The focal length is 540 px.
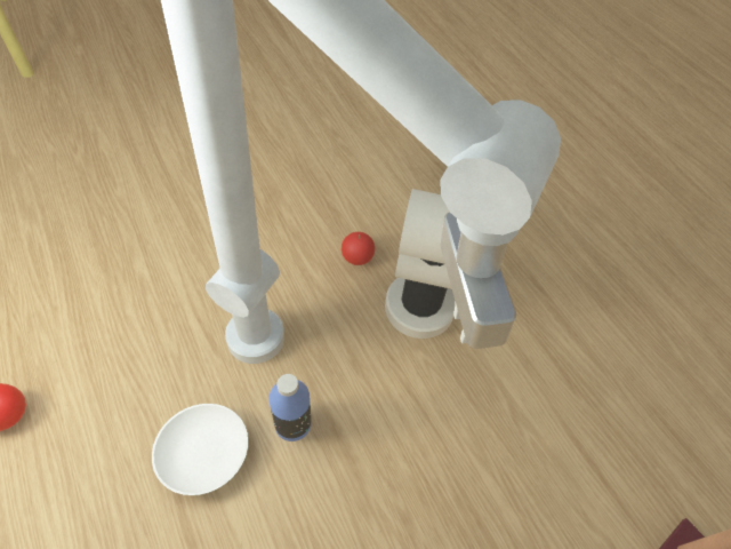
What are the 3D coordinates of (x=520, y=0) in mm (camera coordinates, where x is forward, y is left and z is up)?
(1860, -544, 961)

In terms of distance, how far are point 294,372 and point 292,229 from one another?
341 millimetres

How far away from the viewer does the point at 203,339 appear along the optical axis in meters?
1.033

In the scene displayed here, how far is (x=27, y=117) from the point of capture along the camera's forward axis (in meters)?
1.350

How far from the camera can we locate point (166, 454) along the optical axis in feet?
2.935

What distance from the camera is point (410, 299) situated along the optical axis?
101.6 centimetres

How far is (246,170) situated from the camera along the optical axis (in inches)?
26.04

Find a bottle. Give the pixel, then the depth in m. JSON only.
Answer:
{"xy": [290, 408], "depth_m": 0.829}

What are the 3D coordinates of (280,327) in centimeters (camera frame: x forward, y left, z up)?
(101.6, 15.6, -9.8)

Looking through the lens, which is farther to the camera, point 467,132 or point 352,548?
point 352,548

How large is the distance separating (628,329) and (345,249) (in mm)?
615

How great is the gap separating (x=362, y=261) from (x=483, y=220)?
671 mm

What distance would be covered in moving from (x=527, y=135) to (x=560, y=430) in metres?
0.703

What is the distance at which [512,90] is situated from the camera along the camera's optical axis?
1.550 metres

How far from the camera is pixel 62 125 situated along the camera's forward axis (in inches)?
52.84

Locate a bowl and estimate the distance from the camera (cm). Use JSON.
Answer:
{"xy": [199, 448], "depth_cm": 91.2}

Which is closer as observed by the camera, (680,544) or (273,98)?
(680,544)

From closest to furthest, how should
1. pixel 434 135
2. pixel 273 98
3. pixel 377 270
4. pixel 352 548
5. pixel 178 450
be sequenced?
pixel 434 135, pixel 352 548, pixel 178 450, pixel 377 270, pixel 273 98

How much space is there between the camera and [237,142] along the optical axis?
61.4 cm
